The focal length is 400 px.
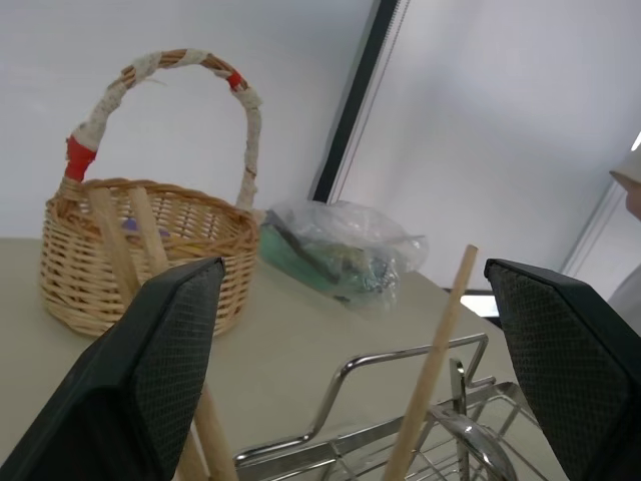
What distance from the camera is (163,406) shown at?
67mm

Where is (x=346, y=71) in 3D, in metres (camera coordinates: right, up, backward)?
(0.057, 0.366, -0.847)

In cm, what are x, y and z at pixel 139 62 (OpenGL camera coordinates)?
(-14.3, 14.3, -31.4)

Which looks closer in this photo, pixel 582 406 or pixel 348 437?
pixel 582 406

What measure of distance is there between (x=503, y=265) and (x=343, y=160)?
86.0cm

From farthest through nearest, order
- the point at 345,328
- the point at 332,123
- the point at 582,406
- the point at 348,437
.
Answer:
1. the point at 332,123
2. the point at 345,328
3. the point at 348,437
4. the point at 582,406

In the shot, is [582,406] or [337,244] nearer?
[582,406]

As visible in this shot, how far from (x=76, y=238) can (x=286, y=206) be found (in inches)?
12.92

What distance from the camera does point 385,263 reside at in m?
0.581

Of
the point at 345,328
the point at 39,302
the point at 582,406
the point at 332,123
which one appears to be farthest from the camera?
the point at 332,123

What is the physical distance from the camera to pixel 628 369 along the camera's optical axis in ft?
0.189

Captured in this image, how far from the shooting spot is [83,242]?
313 millimetres

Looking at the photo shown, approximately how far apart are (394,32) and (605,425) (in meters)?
0.918

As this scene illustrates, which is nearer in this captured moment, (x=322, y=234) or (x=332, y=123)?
(x=322, y=234)

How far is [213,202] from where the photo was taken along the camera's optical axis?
1.538 feet

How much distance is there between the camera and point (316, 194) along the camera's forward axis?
933mm

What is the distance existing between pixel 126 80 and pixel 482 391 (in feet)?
1.097

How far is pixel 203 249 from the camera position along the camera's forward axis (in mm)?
335

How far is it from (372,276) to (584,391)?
1.595 feet

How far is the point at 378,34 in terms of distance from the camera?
829 mm

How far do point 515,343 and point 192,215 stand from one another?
441 millimetres

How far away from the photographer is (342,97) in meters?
0.870

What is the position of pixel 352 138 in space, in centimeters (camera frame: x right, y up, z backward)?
(7.5, 23.8, -91.3)
